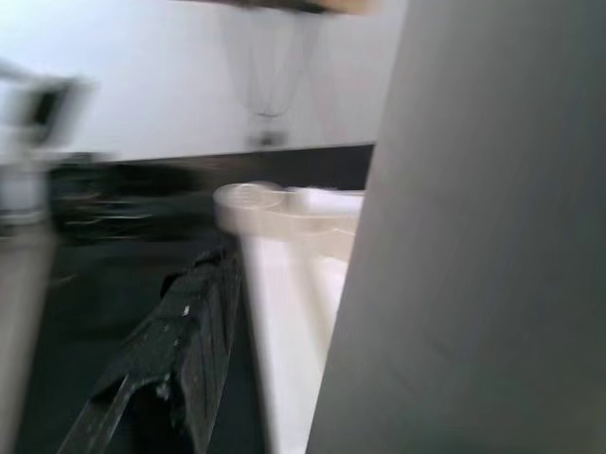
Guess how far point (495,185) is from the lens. 57 mm
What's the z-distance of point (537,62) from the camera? 72 mm
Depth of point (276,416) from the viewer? 233 mm
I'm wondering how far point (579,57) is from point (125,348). 84 mm
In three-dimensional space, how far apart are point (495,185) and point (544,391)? 36 mm
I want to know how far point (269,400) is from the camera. 242 mm
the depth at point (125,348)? 68 mm
